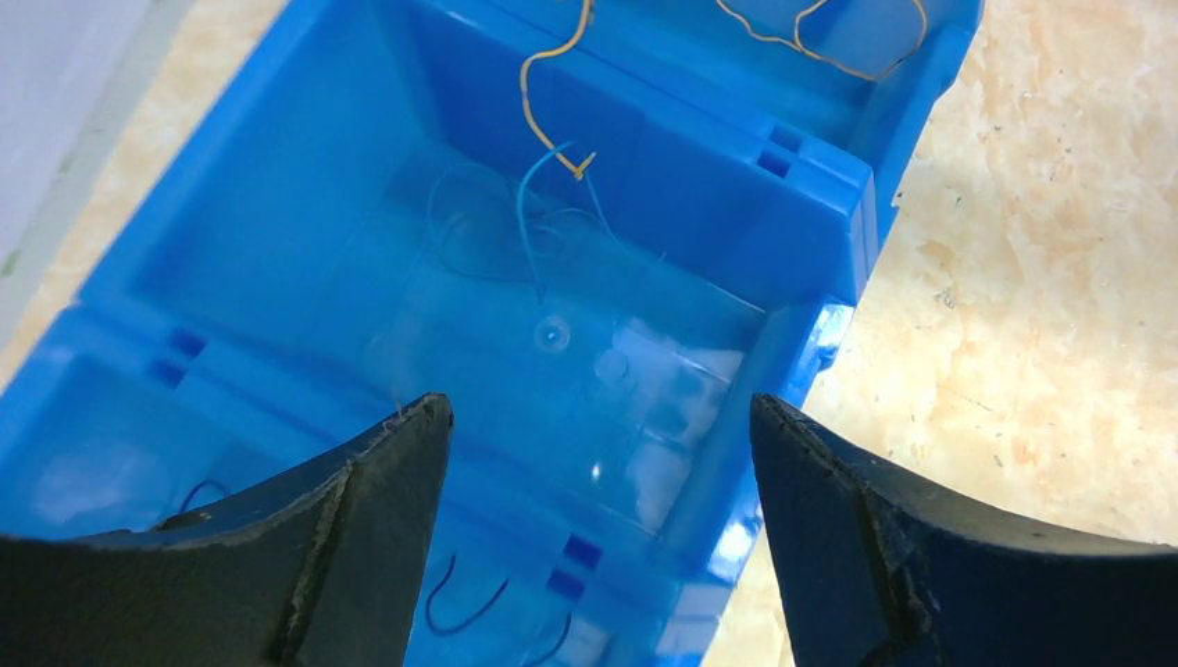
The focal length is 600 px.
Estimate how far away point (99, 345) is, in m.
0.176
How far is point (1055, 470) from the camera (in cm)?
31.0
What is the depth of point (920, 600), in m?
0.069
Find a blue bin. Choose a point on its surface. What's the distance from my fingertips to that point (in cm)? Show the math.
Where the fingertips would meet: pixel (598, 411), depth ≈ 14.9 cm
Blue bin: pixel (341, 271), depth ≈ 29.4 cm
Ahead = object depth − fingertip depth = 29.4 − 14.9 = 14.5 cm
Right of the fingertips ≈ -12.7 cm
Down from the fingertips ≈ -5.0 cm
Total distance = √(ahead² + right² + down²) = √(14.5² + (-12.7)² + (-5.0)²) = 19.9 cm
